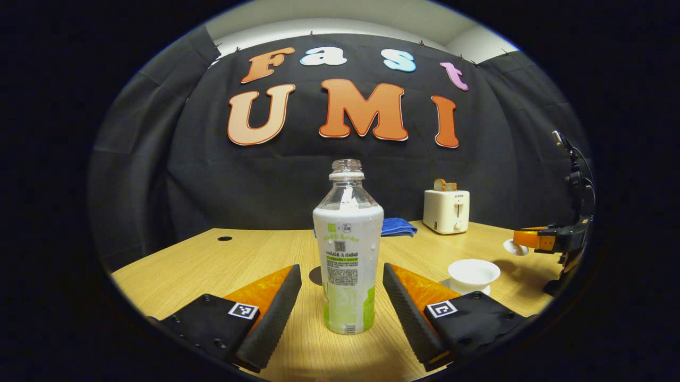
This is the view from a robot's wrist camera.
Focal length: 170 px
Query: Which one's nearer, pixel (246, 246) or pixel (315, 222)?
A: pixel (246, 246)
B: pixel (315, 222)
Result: B
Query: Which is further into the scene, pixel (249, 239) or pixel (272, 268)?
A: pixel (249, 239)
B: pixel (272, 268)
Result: A
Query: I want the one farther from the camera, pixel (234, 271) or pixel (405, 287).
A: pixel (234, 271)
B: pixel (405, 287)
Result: A
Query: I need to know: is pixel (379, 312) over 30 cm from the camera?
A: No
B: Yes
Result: A
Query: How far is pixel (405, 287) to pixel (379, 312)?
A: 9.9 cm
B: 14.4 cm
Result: B
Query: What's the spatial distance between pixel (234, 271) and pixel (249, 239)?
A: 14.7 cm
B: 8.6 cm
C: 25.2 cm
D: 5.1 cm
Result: C
